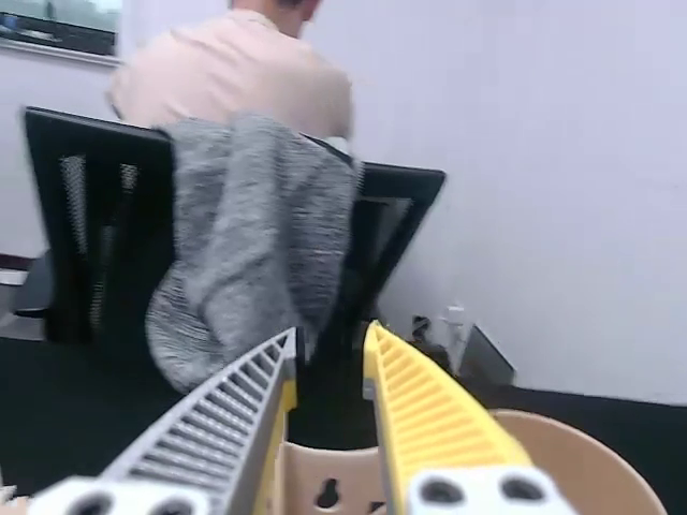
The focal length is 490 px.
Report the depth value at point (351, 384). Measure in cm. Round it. Somewhere near 51 centimetres.
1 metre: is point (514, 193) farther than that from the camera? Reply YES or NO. YES
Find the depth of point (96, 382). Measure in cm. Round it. I'd estimate 45 centimetres.
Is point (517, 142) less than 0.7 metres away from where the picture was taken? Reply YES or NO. NO
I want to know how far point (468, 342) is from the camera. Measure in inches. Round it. About 59 inches.
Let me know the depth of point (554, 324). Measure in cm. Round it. About 116 centimetres.
